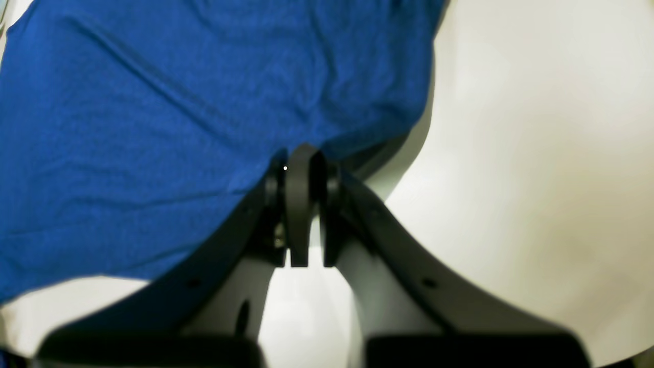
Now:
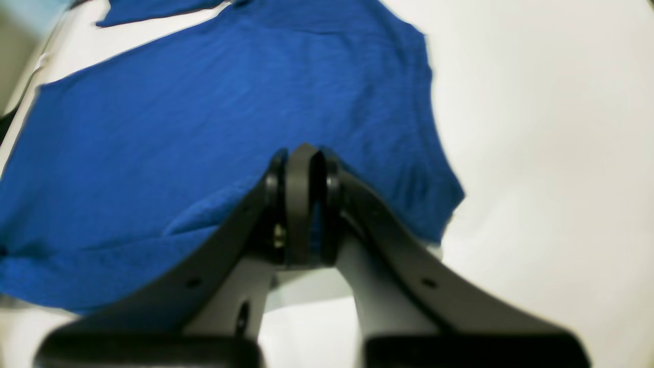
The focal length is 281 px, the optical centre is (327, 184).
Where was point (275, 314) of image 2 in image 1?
hidden
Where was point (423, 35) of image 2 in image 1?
out of view
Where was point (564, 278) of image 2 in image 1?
[584, 60]
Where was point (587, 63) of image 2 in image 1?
out of view
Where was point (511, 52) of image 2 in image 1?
out of view
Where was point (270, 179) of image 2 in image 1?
on the gripper
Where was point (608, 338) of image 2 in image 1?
[639, 113]
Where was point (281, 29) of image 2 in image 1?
out of view
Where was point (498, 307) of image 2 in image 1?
on the gripper
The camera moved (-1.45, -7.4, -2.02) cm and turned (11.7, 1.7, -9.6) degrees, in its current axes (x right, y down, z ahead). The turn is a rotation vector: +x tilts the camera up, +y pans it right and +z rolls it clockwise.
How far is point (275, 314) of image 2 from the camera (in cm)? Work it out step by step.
Same point in image 1: hidden, so can't triangulate
Estimated depth ≈ 22.6 cm
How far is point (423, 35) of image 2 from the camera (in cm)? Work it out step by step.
Same point in image 1: out of view, so can't triangulate
Estimated depth ≈ 29.2 cm
